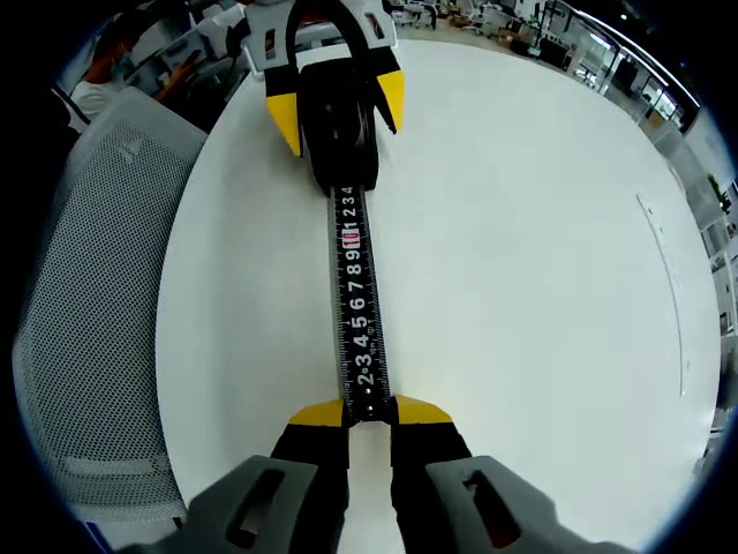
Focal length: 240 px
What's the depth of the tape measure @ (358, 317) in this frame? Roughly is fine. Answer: 128 millimeters.
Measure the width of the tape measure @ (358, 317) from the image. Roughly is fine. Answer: 24 millimeters.
